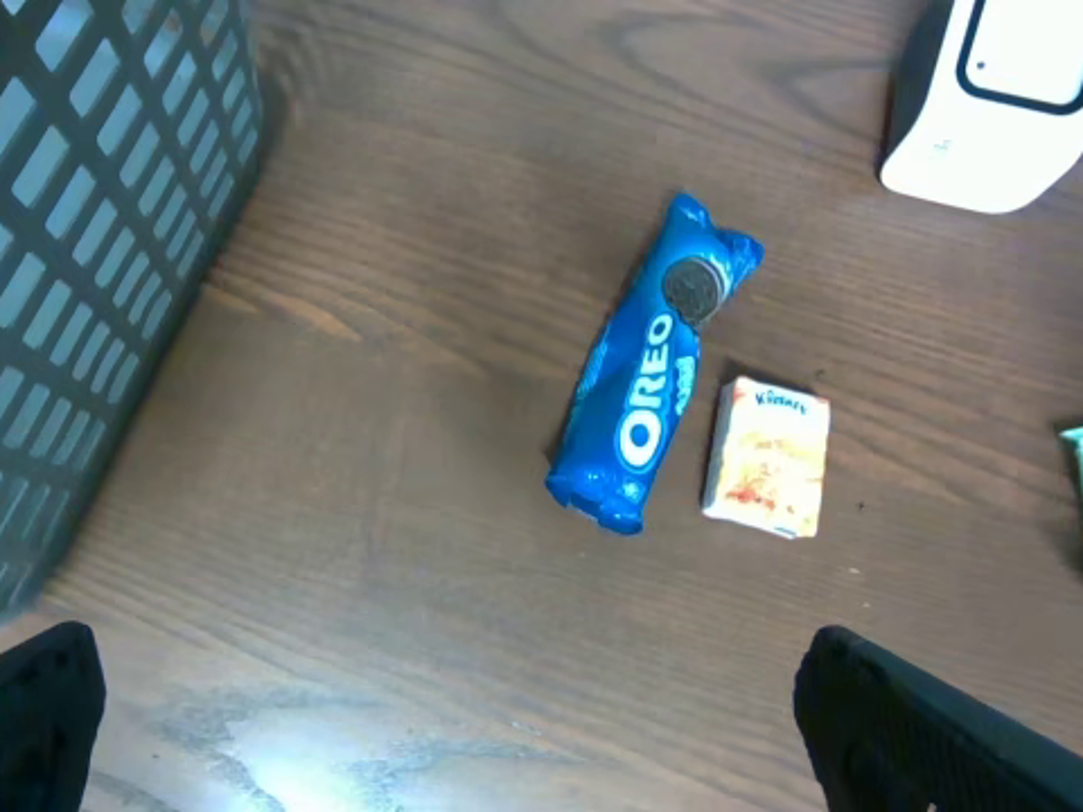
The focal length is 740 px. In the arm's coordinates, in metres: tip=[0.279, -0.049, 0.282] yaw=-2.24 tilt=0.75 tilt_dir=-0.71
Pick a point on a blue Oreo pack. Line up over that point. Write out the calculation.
Blue Oreo pack: pixel (637, 382)
Where the gripper would land: (422, 636)
Offset right in the picture ≈ 0.111 m
Offset up in the picture ≈ 0.129 m
Picture right, in the arm's axes = (cos(yaw), sin(yaw)) = (cos(-2.24), sin(-2.24)) = (-0.620, -0.784)
Picture up, in the arm's axes = (-sin(yaw), cos(yaw)) = (0.784, -0.620)
Move = offset right × picture right + offset up × picture up = 0.111 × (-0.620, -0.784) + 0.129 × (0.784, -0.620) = (0.032, -0.167) m
New position = tip + move = (0.279, -0.049) + (0.032, -0.167) = (0.311, -0.216) m
Distance to move = √(0.032² + (-0.167)²) = 0.170 m
Lined up to begin with (within 0.02 m)? 0.170 ≥ 0.02, so no
